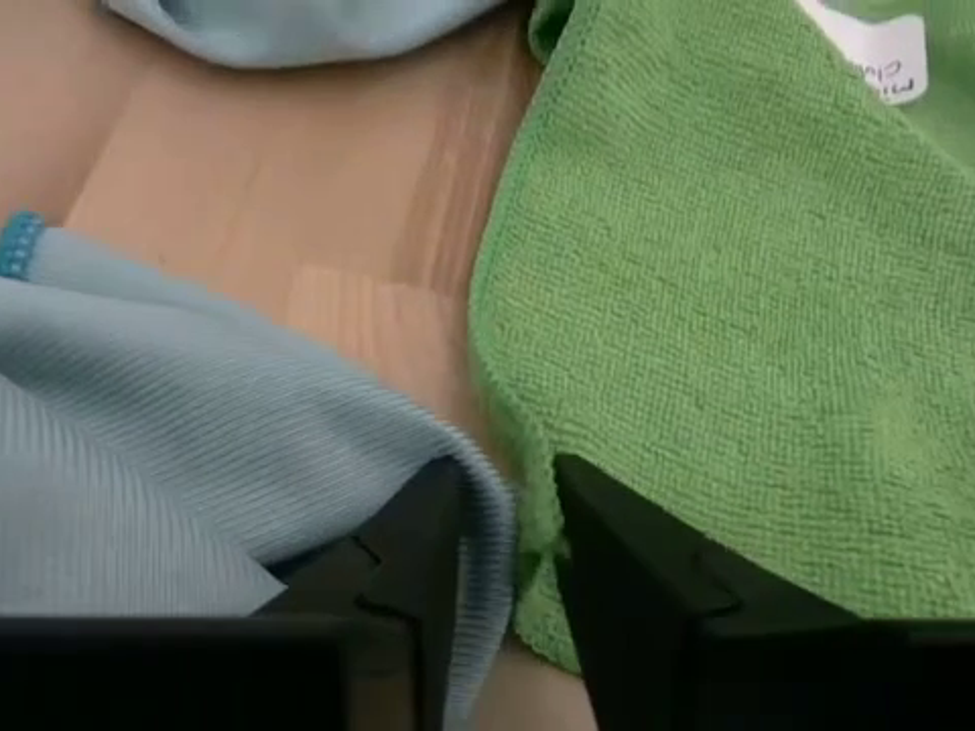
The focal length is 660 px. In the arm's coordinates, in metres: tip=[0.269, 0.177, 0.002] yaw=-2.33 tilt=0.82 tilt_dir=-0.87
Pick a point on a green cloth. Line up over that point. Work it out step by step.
Green cloth: pixel (781, 285)
Where the gripper would land: (502, 479)
Error right in the image ≈ 0.070 m
Error up in the image ≈ 0.053 m
Image right, in the arm's axes = (cos(yaw), sin(yaw)) = (cos(-2.33), sin(-2.33)) = (-0.688, -0.725)
Image up, in the arm's axes = (-sin(yaw), cos(yaw)) = (0.725, -0.688)
Move = error right × image right + error up × image up = 0.070 × (-0.688, -0.725) + 0.053 × (0.725, -0.688) = (-0.010, -0.087) m
Goal = tip + move = (0.269, 0.177) + (-0.010, -0.087) = (0.259, 0.090) m
Distance to move = √((-0.010)² + (-0.087)²) = 0.088 m
Lined up before moving (within 0.02 m)? 0.088 ≥ 0.02, so no
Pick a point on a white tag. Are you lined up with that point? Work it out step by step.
White tag: pixel (884, 47)
Where the gripper would land: (502, 479)
Error right in the image ≈ 0.122 m
Error up in the image ≈ 0.139 m
Image right, in the arm's axes = (cos(yaw), sin(yaw)) = (cos(-2.33), sin(-2.33)) = (-0.688, -0.725)
Image up, in the arm's axes = (-sin(yaw), cos(yaw)) = (0.725, -0.688)
Move = error right × image right + error up × image up = 0.122 × (-0.688, -0.725) + 0.139 × (0.725, -0.688) = (0.017, -0.184) m
Goal = tip + move = (0.269, 0.177) + (0.017, -0.184) = (0.286, -0.007) m
Distance to move = √(0.017² + (-0.184)²) = 0.185 m
Lined up (within 0.02 m)? 0.185 ≥ 0.02, so no
